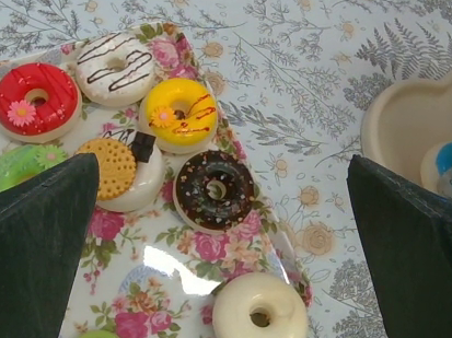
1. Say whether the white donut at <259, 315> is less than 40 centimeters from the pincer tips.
Yes.
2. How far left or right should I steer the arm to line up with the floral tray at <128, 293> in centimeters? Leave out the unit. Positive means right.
-7.5
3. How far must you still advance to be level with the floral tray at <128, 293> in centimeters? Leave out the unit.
2.2
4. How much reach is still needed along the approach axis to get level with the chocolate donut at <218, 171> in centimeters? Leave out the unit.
10.9
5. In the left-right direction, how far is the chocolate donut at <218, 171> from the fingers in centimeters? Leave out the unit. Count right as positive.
-0.7
